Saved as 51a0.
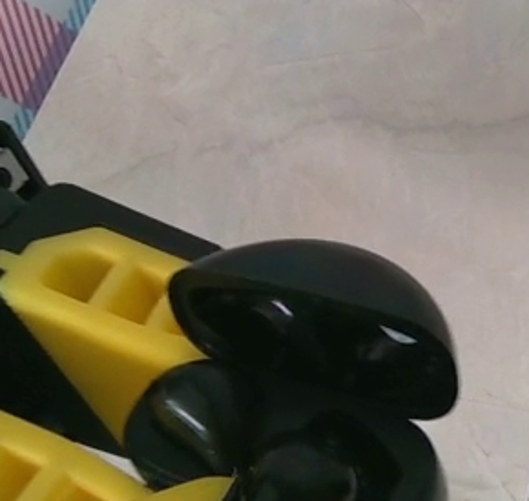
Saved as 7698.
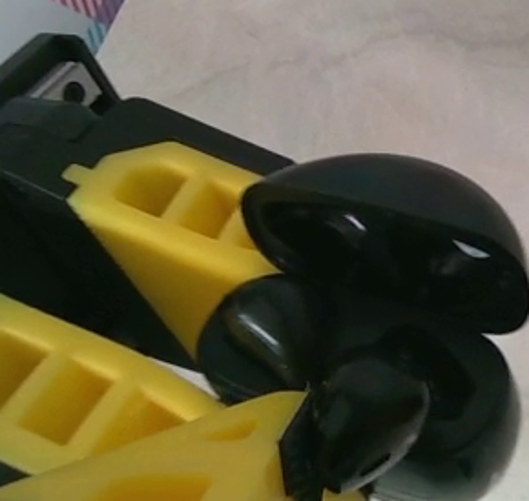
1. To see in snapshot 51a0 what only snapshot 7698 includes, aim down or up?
Down
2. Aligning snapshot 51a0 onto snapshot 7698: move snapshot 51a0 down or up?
Up
